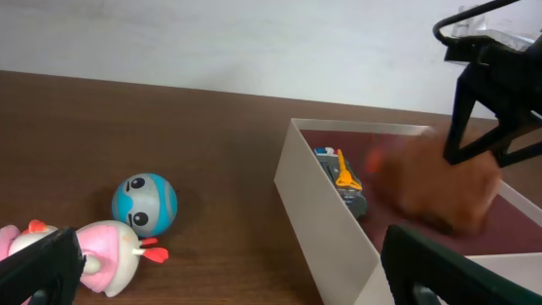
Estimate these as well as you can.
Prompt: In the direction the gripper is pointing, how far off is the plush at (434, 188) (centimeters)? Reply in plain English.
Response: Along the gripper's pointing direction, the plush at (434, 188) lies ahead of the fingertips by 18.2 cm.

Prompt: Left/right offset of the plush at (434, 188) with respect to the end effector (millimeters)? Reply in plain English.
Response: The sideways correction needed to align the end effector with the plush at (434, 188) is 197 mm to the right.

